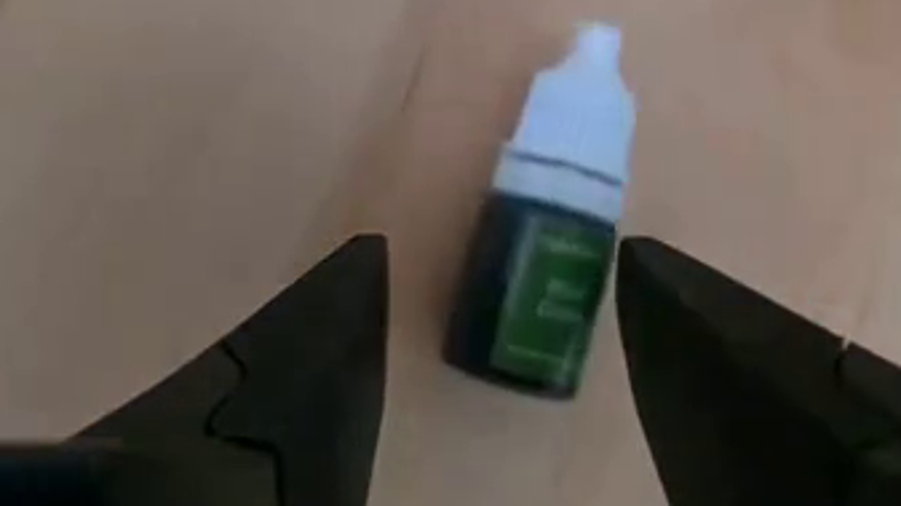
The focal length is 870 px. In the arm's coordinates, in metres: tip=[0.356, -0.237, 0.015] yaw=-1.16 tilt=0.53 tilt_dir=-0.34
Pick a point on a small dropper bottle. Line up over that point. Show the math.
Small dropper bottle: at (538, 258)
Spot straight below the gripper: (497, 278)
Error right in the picture ≈ 0.004 m
Error up in the picture ≈ 0.002 m
Picture right, in the arm's axes = (cos(yaw), sin(yaw)) = (cos(-1.16), sin(-1.16)) = (0.399, -0.917)
Picture up, in the arm's axes = (-sin(yaw), cos(yaw)) = (0.917, 0.399)
Move = error right × picture right + error up × picture up = 0.004 × (0.399, -0.917) + 0.002 × (0.917, 0.399) = (0.003, -0.003) m
Goal = tip + move = (0.356, -0.237) + (0.003, -0.003) = (0.359, -0.240) m
Distance to move = √(0.003² + (-0.003)²) = 0.004 m
Lined up before the move (within 0.02 m)? 0.004 < 0.02, so yes
